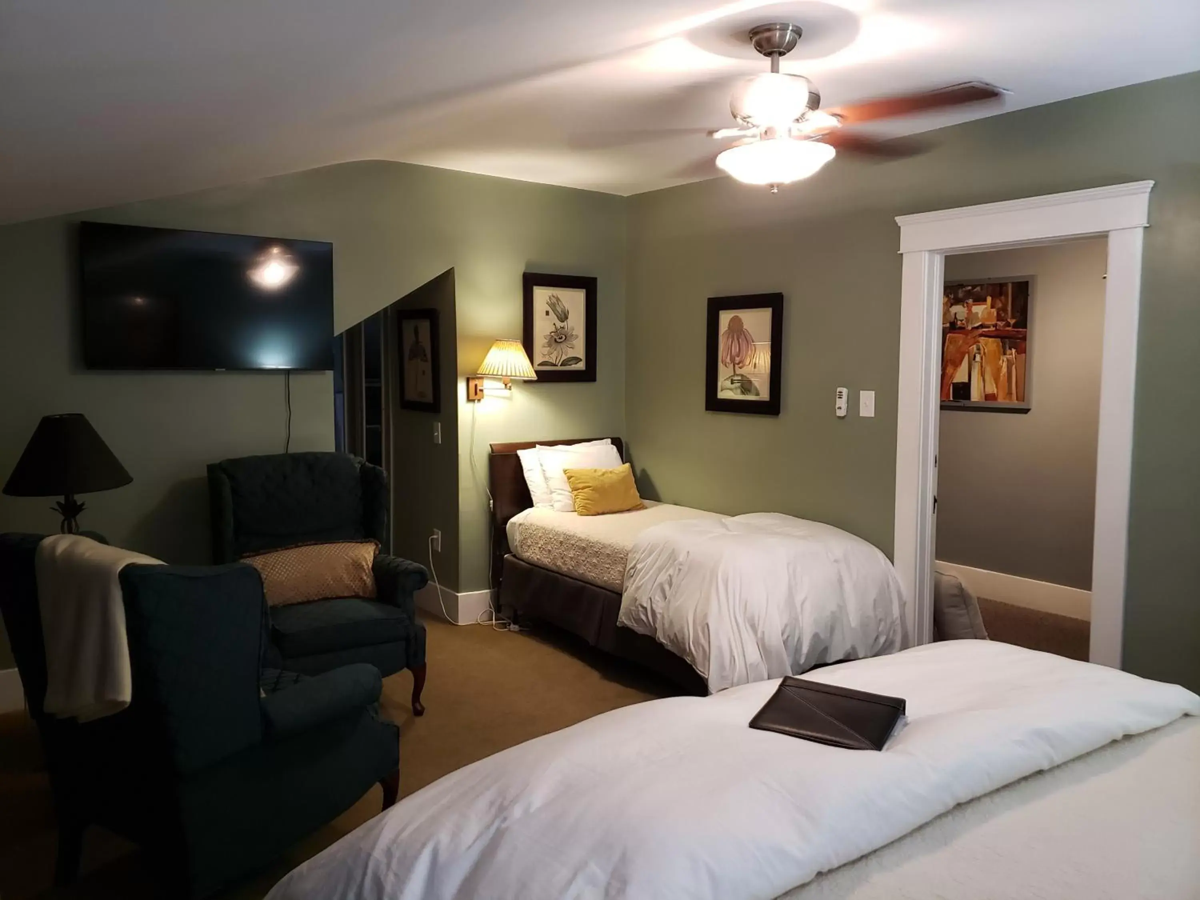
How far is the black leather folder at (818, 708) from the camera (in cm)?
173.1
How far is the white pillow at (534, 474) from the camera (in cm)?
492.2
